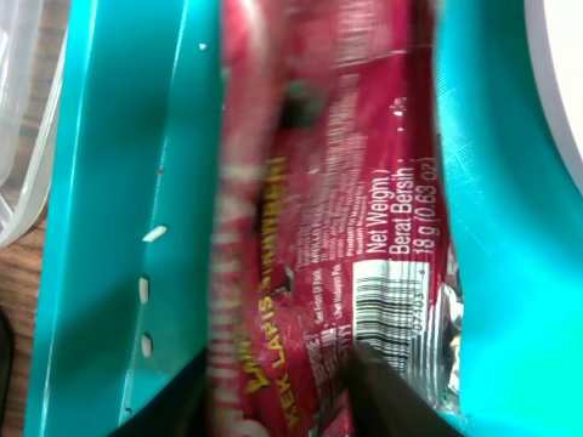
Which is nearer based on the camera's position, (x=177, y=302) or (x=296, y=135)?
(x=296, y=135)

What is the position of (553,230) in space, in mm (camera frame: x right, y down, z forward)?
(63, 3, 94)

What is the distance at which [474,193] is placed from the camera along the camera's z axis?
9.3 centimetres

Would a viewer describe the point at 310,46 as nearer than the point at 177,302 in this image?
Yes

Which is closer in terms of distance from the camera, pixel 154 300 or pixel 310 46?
pixel 310 46

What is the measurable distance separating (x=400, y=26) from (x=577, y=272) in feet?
0.24

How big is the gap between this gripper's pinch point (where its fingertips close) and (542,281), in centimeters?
6.6

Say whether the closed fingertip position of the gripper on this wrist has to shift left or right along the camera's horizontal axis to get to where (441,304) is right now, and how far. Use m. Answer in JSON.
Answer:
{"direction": "right", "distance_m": 0.033}

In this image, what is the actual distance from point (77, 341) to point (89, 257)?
21 mm

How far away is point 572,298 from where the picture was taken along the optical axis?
98 mm

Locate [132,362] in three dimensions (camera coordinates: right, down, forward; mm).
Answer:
(-42, 38, 103)

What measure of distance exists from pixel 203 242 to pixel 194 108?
32 millimetres

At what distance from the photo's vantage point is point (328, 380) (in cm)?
8.6

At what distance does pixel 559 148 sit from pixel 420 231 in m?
0.03

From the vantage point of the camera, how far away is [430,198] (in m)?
0.08

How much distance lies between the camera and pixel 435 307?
84 millimetres

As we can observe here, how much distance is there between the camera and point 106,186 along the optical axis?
0.286 feet

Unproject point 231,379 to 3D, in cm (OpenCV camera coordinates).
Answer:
(-1.2, 3.2, 7.9)

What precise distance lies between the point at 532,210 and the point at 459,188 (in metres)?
0.02

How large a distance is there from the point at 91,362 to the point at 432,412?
79 millimetres

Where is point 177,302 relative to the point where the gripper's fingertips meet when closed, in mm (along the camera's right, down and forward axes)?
(-28, -13, 5)

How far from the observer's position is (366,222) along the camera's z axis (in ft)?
0.27

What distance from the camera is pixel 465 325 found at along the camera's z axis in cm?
9.9

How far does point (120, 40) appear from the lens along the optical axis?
8.2 centimetres
